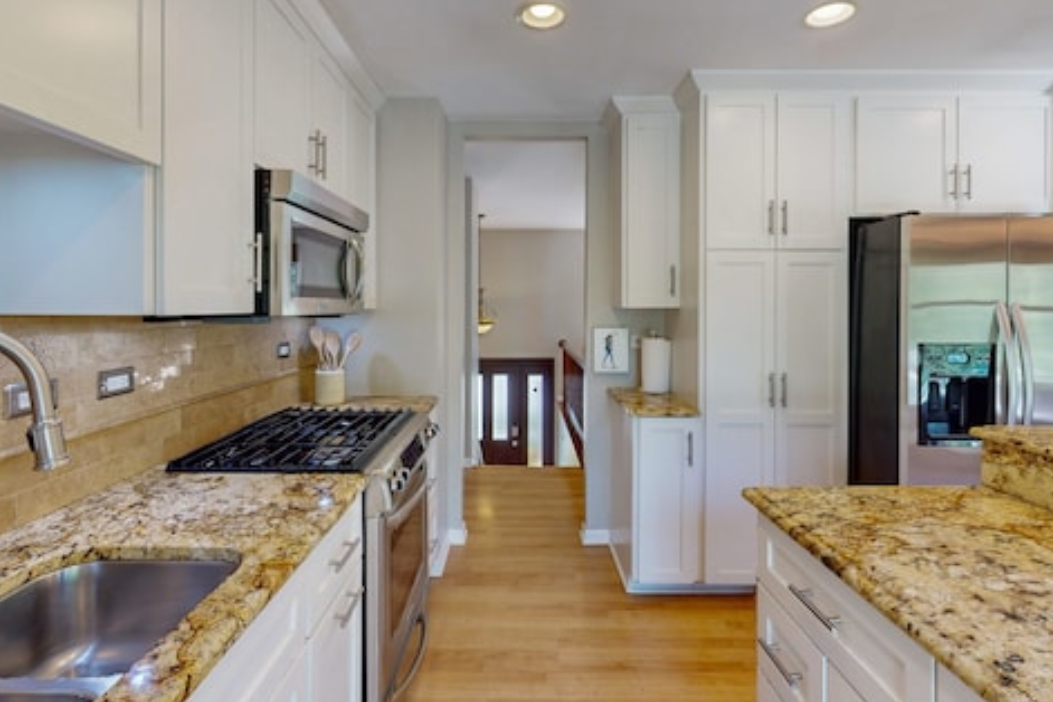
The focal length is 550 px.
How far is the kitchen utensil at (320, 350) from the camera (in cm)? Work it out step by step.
Opposite edges: (321, 327), (320, 370)
Real size ≈ 20.1 cm
Size in pixels = √((321 − 320)² + (370 − 327)²) = 43 px
Depth = focal length × real size / size in pixels = 550 × 20.1 / 43 = 257.1 cm
